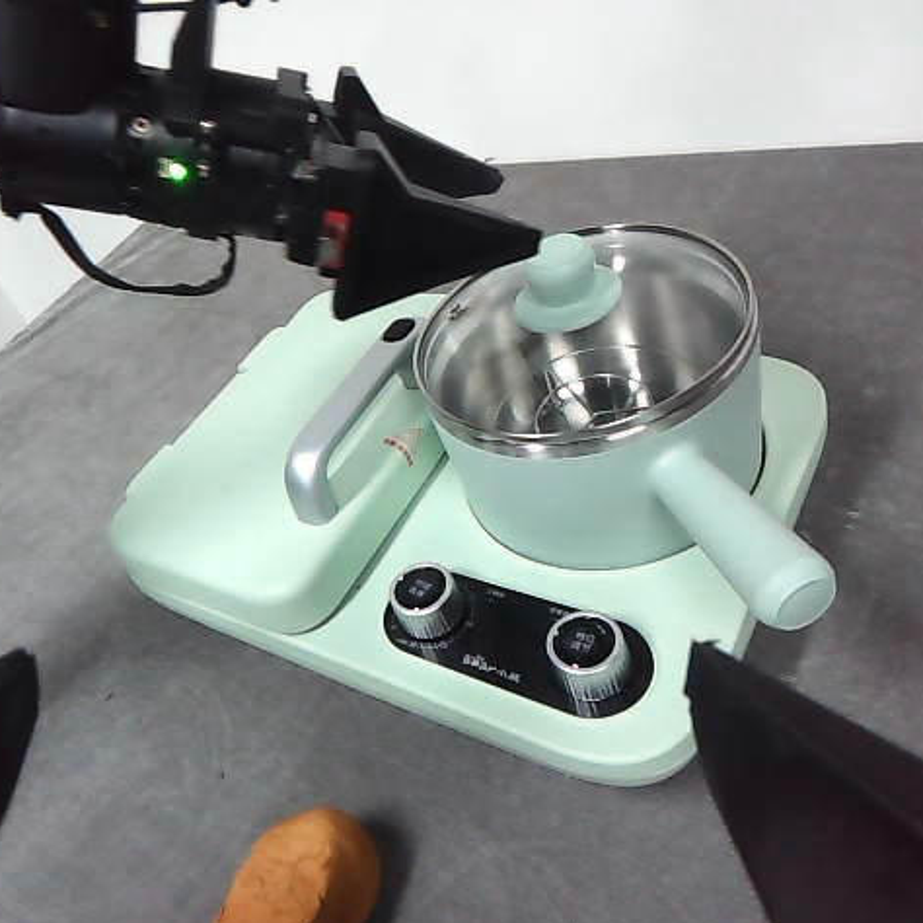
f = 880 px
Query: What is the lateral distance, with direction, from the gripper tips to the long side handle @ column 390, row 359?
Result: Right by 0.7 in.
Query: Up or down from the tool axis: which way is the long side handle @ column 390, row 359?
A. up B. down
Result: B.
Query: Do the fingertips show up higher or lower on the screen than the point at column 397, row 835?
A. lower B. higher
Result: B.
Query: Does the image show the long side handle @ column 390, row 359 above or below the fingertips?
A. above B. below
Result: A.
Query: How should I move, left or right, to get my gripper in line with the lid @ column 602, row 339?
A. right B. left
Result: A.
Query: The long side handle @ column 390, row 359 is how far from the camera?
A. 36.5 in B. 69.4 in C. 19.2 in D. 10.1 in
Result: C.
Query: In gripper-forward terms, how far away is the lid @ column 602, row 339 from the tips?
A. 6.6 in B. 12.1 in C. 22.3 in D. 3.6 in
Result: B.
